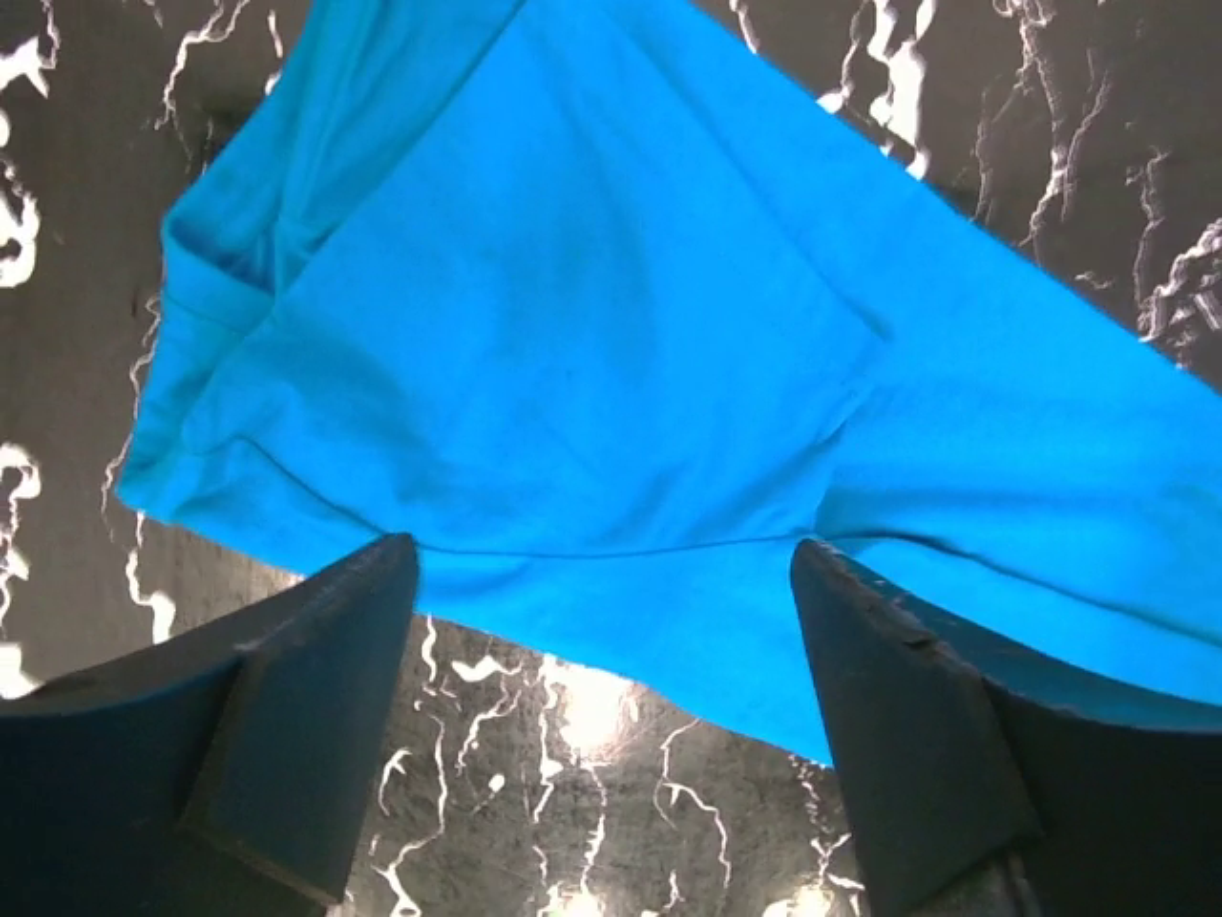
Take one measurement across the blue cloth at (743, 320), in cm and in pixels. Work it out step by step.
True size: about 20.0 cm
Edge pixels: (617, 672), (820, 109)
Apparent size = sqrt((820 - 617)^2 + (672 - 109)^2) = 598 px
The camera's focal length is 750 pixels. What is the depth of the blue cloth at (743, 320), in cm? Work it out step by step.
Distance from the camera = focal length * true size / apparent size = 750 * 20.0 / 598 = 25.1 cm
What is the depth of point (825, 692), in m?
0.12
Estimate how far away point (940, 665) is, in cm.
8.6
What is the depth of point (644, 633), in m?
0.26
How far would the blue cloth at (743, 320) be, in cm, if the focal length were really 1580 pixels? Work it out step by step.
Distance from the camera = focal length * true size / apparent size = 1580 * 20.0 / 598 = 52.8 cm
